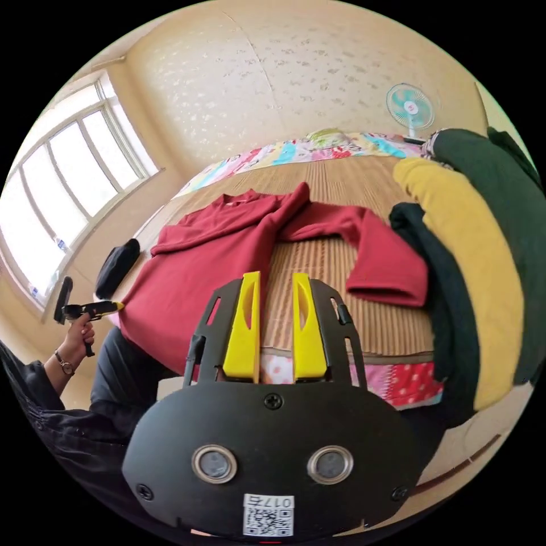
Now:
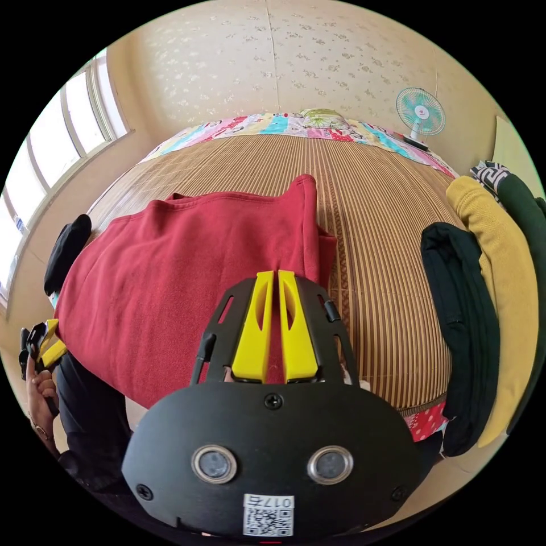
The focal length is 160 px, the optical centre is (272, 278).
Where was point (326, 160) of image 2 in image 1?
[323, 180]
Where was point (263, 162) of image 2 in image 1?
[273, 191]
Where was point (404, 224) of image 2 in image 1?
[385, 218]
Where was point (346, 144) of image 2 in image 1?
[343, 160]
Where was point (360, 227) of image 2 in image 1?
hidden
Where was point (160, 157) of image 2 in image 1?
[192, 193]
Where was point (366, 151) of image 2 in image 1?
[361, 162]
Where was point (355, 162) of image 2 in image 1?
[348, 176]
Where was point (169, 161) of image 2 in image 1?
[201, 196]
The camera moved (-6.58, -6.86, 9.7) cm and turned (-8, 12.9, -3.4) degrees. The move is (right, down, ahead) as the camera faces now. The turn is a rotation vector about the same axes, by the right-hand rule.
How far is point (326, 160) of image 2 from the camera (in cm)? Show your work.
In image 1: (323, 180)
Lens distortion: too large to triangulate
Estimated depth ≈ 39.9 cm
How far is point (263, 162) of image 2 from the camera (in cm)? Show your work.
In image 1: (273, 191)
Lens distortion: too large to triangulate
Estimated depth ≈ 40.0 cm
